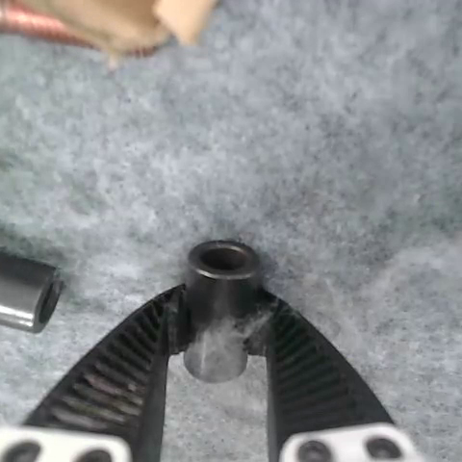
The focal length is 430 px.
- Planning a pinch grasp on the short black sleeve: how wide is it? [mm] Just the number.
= 21
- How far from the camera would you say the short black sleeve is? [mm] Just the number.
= 108
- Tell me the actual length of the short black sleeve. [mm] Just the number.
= 37
